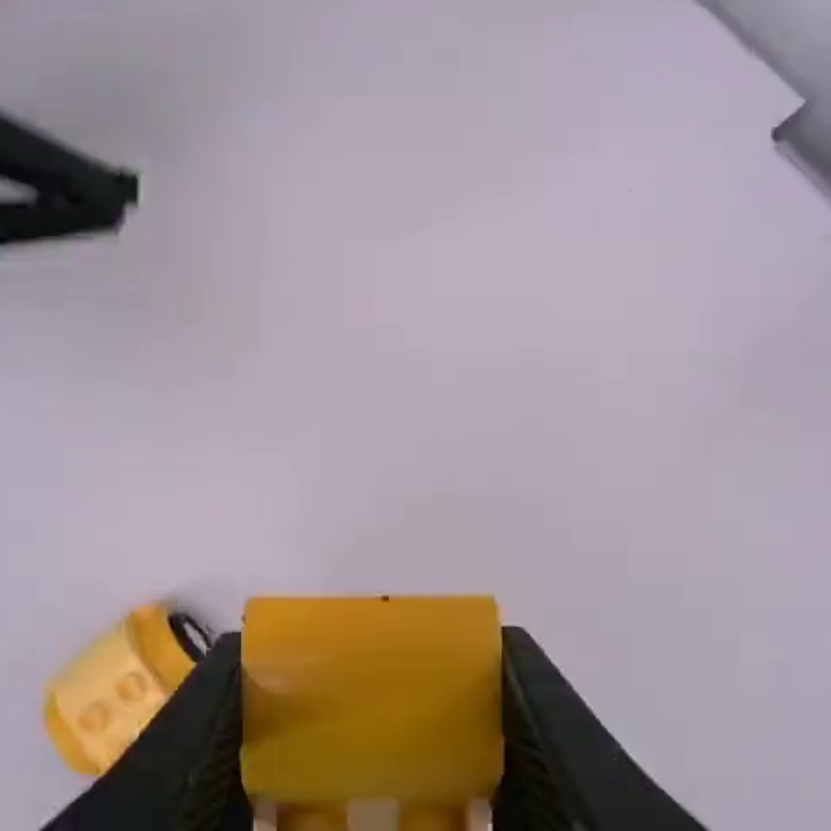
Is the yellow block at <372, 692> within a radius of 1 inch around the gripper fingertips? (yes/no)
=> yes
